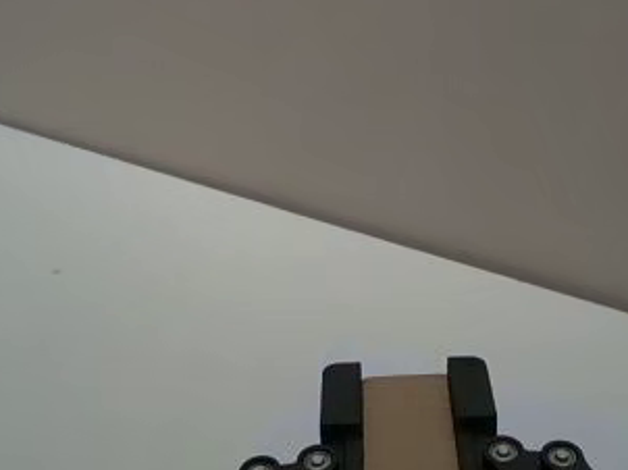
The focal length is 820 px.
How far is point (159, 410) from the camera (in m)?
0.407
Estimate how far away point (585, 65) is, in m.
0.447
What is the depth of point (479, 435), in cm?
15.8
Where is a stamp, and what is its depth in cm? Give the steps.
Position in the image: (412, 456)
Edges: (365, 465), (459, 463)
Apparent size = √((459 - 365)² + (465 - 463)²) = 94 px
True size ≈ 1.8 cm
Distance = focal length · true size / apparent size = 820 · 1.8 / 94 = 15.7 cm
